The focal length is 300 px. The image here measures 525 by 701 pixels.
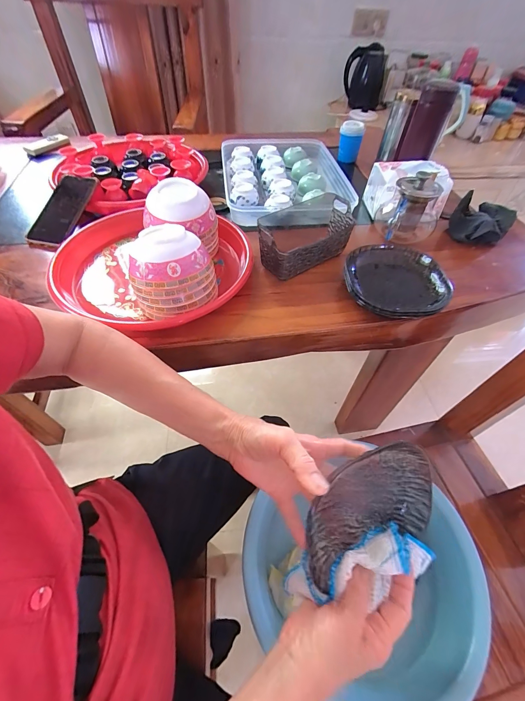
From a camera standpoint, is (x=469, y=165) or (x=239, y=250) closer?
(x=239, y=250)

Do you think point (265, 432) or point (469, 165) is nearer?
point (265, 432)

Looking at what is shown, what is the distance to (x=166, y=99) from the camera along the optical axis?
1.67 meters

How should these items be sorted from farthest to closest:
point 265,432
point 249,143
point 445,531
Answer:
point 249,143
point 445,531
point 265,432

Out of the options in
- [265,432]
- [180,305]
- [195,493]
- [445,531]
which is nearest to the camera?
[265,432]

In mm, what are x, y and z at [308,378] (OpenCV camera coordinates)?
(189, 115, 1222)

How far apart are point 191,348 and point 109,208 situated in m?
0.36

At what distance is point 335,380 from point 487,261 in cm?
72.4

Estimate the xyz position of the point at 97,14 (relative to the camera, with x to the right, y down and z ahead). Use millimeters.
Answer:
(-782, -1592, 1404)

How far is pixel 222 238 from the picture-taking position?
1.744 feet

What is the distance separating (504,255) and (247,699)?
2.310 feet

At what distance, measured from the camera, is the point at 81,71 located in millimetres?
1448

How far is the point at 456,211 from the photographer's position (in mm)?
592

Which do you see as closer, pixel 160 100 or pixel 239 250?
pixel 239 250

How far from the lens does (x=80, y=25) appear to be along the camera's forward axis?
1.33 metres

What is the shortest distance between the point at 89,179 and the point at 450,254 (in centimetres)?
68.7

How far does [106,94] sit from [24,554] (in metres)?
2.07

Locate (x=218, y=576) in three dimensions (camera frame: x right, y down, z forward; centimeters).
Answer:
(-11.6, 59.5, 78.2)

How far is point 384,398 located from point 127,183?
2.773ft

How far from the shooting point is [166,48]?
1.46 m

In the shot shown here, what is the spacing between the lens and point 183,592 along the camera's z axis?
46.6 cm

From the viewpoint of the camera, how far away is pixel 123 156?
688 mm

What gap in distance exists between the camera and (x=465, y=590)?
0.39 metres
